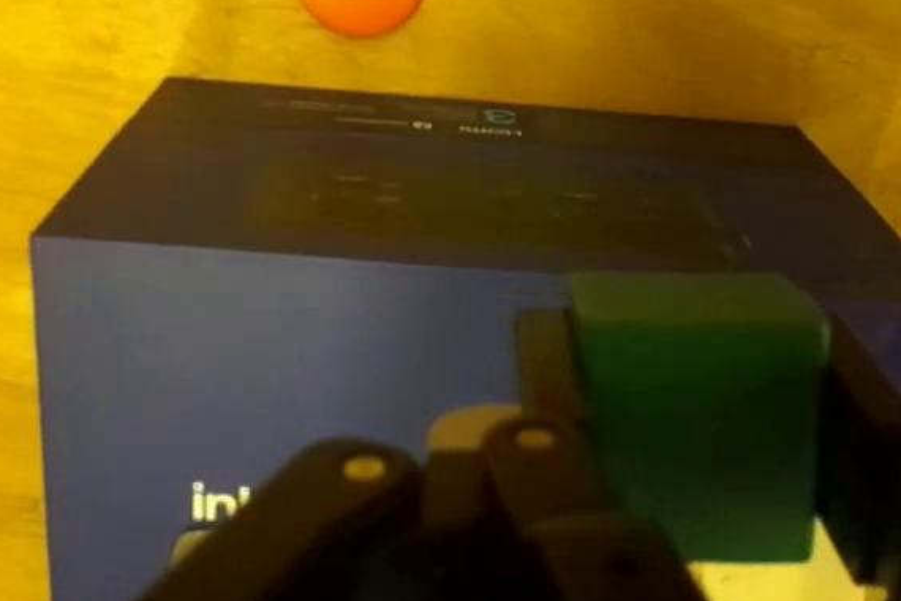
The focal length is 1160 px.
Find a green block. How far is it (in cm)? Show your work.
Pixel: (699, 342)
Endpoints: (700, 275), (700, 560)
Apparent size = 560 - 275 = 285 px
Physical size ~ 3.8 cm
Distance = focal length * physical size / apparent size = 1160 * 3.8 / 285 = 15.5 cm
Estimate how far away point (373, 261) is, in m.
0.235
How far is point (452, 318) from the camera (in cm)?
24.0
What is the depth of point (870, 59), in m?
0.345
